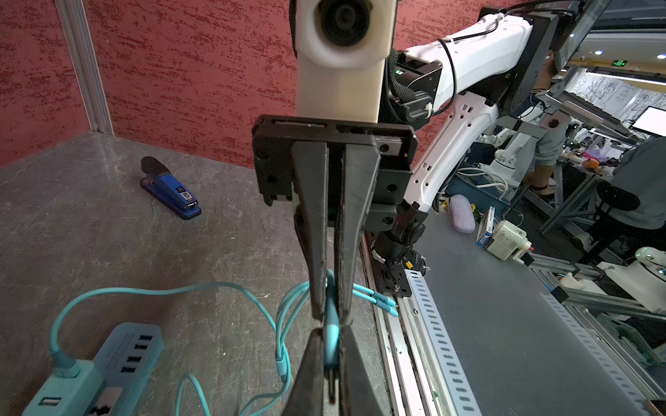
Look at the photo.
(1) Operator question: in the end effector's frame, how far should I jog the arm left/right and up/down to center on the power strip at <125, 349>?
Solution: Left: 22.5 cm; down: 16.0 cm.
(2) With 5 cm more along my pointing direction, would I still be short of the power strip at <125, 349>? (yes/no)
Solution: Yes.
